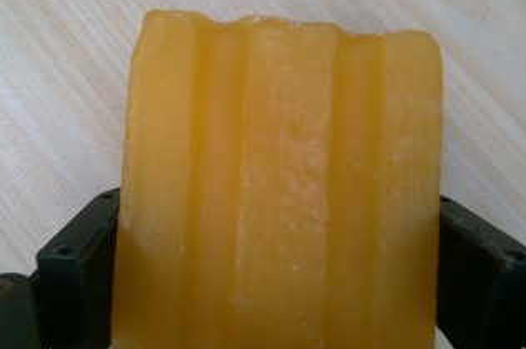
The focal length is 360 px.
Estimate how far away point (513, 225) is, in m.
0.114
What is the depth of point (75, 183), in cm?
10.6
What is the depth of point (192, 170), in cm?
6.9
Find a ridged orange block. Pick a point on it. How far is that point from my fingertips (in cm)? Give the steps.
Where the fingertips would meet: at (261, 200), depth ≈ 11.2 cm
Ridged orange block: at (280, 205), depth ≈ 6.8 cm
Forward = object depth - fingertip depth = 6.8 - 11.2 = -4.4 cm
Right of the fingertips ≈ 0.0 cm
Down from the fingertips ≈ -0.2 cm
Distance = √(forward² + right² + down²) = √((-4.4)² + 0.0² + (-0.2)²) = 4.4 cm
